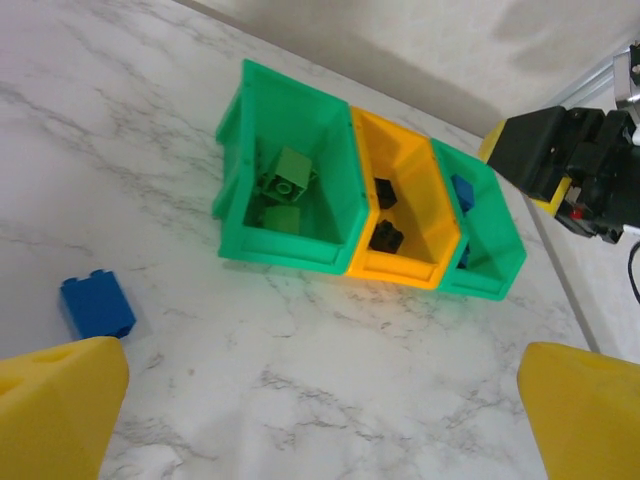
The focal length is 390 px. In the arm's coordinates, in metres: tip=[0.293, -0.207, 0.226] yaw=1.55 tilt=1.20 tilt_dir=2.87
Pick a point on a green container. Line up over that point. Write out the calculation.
Green container: pixel (274, 114)
Spot straight below the gripper: (140, 445)
Gap right in the picture ≈ 0.042 m
Gap up in the picture ≈ 0.301 m
Picture right, in the arm's axes = (cos(yaw), sin(yaw)) = (cos(1.55), sin(1.55)) = (0.021, 1.000)
Picture up, in the arm's axes = (-sin(yaw), cos(yaw)) = (-1.000, 0.021)
Move = gap right · picture right + gap up · picture up = 0.042 · (0.021, 1.000) + 0.301 · (-1.000, 0.021) = (-0.300, 0.048) m
New position = tip + move = (0.293, -0.207) + (-0.300, 0.048) = (-0.007, -0.159) m
Length of the move = √((-0.300)² + 0.048²) = 0.304 m
Already lined up (within 0.02 m)? 0.304 ≥ 0.02, so no
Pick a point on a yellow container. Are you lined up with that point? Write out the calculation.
Yellow container: pixel (396, 154)
Spot straight below the gripper: (140, 445)
Gap right in the picture ≈ 0.204 m
Gap up in the picture ≈ 0.332 m
Picture right, in the arm's axes = (cos(yaw), sin(yaw)) = (cos(1.55), sin(1.55)) = (0.021, 1.000)
Picture up, in the arm's axes = (-sin(yaw), cos(yaw)) = (-1.000, 0.021)
Move = gap right · picture right + gap up · picture up = 0.204 · (0.021, 1.000) + 0.332 · (-1.000, 0.021) = (-0.328, 0.211) m
New position = tip + move = (0.293, -0.207) + (-0.328, 0.211) = (-0.035, 0.004) m
Length of the move = √((-0.328)² + 0.211²) = 0.390 m
Lined up (within 0.02 m)? 0.390 ≥ 0.02, so no
